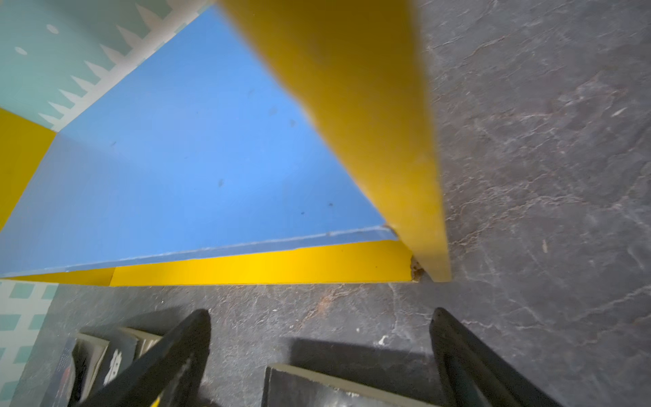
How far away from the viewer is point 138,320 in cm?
32.3

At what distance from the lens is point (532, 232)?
151 mm

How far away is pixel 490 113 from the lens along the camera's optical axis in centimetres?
19.0

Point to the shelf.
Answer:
[352, 105]

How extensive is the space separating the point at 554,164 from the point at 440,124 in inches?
3.28

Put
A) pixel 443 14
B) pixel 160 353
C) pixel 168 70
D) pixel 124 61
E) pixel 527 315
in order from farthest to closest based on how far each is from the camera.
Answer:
pixel 124 61 > pixel 443 14 > pixel 168 70 > pixel 527 315 > pixel 160 353

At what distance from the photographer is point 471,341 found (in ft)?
0.248

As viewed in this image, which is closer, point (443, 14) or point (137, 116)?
point (137, 116)

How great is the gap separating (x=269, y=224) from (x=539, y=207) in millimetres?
181

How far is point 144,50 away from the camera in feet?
1.385

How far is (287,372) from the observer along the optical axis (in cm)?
17.0

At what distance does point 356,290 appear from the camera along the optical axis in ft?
0.632

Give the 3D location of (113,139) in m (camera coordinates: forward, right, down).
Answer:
(0.204, -0.186, -0.046)

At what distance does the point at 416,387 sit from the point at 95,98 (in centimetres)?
74.2

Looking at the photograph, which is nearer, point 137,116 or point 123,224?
point 123,224

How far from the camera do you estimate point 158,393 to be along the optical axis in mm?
65

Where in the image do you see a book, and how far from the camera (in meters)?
(317, 391), 0.155 meters

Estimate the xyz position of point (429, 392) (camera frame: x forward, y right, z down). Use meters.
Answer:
(0.148, 0.071, 0.120)

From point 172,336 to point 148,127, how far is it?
156 millimetres
